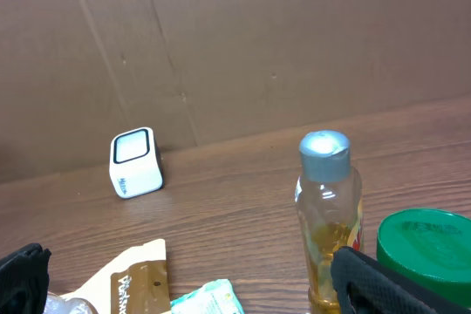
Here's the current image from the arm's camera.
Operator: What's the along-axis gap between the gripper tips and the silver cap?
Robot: 8.8 cm
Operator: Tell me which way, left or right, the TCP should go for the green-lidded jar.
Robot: Right
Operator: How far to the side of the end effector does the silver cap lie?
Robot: 7.9 cm right
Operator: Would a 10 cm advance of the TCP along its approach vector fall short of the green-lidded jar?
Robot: No
